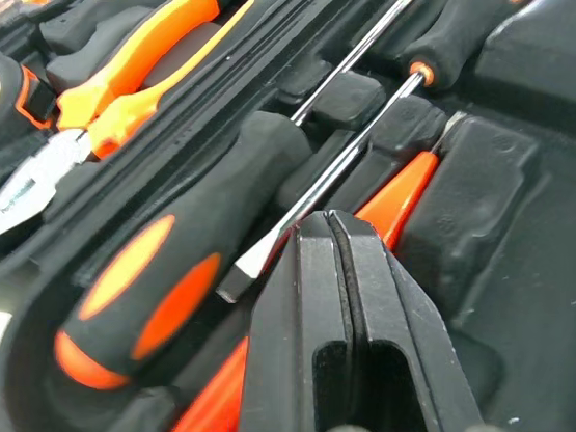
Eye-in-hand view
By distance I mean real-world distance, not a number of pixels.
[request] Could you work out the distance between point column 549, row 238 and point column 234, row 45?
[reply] Around 0.118 metres
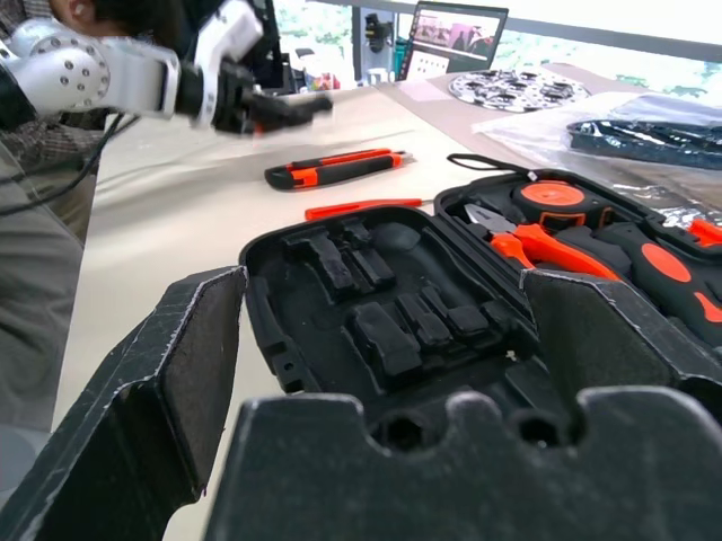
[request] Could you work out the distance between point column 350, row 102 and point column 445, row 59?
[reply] Around 0.473 metres
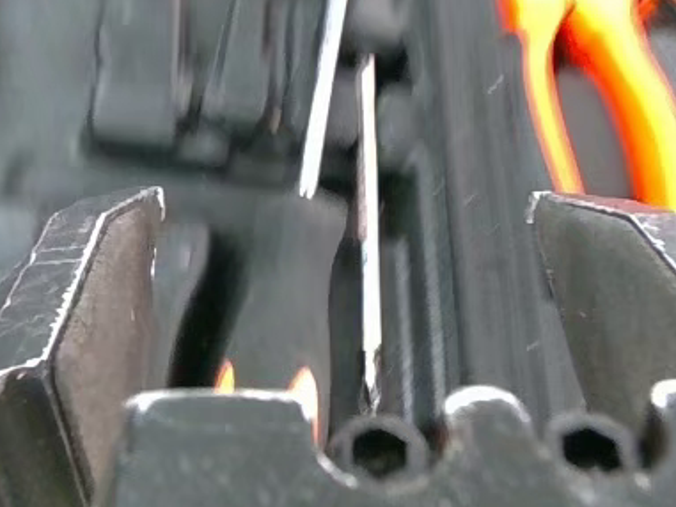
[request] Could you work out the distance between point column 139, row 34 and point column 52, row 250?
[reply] Around 0.108 metres
